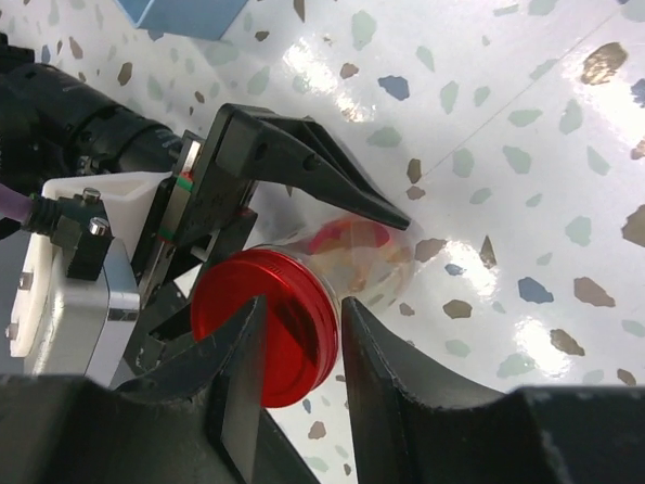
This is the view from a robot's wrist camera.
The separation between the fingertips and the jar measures 6 centimetres.
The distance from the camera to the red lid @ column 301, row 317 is 15 centimetres.
